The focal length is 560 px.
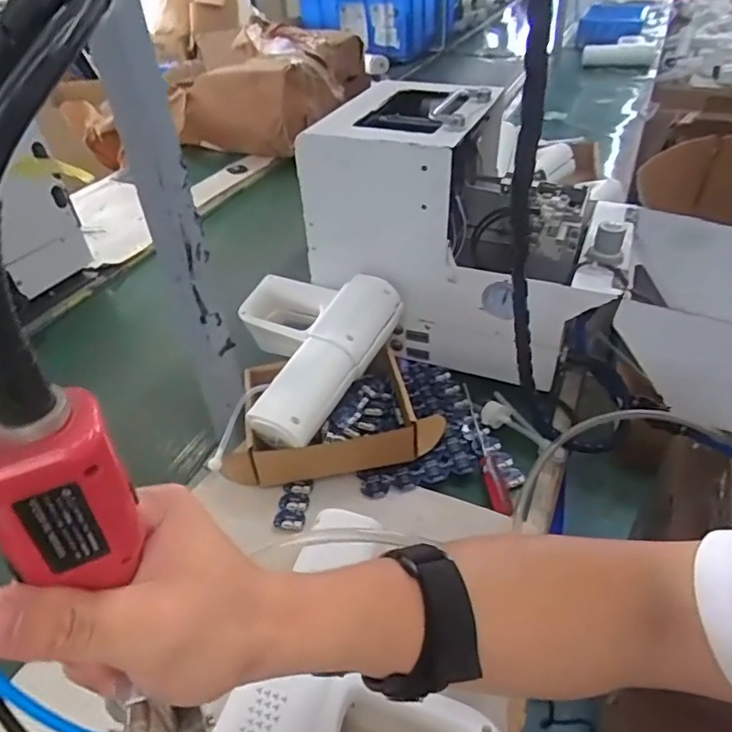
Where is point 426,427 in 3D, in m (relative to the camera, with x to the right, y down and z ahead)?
(0.064, 0.065, 0.598)

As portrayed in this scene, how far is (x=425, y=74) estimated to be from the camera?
2247mm

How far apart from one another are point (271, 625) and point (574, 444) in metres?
0.402

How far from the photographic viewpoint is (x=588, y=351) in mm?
641

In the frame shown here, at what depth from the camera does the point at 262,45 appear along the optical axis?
1.359 m

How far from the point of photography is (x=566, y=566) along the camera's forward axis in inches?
12.03

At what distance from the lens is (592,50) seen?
204.7cm

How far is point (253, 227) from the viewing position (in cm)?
128.7

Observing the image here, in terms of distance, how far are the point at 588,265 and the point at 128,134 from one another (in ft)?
1.445

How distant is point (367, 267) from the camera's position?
0.643 m

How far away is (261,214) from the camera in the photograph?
1275 millimetres

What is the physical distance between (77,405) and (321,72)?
4.264ft

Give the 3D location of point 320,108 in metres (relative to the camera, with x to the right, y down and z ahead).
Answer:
(-0.102, -0.580, 1.274)

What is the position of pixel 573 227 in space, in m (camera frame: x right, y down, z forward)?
(0.217, -0.145, 0.592)

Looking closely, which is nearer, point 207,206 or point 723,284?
point 723,284

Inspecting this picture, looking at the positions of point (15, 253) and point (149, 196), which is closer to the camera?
point (149, 196)

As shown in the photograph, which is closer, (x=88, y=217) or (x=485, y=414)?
(x=485, y=414)

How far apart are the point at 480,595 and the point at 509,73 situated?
2458 mm

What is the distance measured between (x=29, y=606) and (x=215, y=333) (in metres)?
0.370

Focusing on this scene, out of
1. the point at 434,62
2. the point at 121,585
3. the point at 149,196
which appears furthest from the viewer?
the point at 434,62

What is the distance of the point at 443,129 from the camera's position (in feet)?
1.846

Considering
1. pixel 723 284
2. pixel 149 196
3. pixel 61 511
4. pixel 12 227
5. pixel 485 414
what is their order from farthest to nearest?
pixel 12 227 > pixel 723 284 > pixel 485 414 > pixel 149 196 > pixel 61 511

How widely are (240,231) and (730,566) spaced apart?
3.858 ft
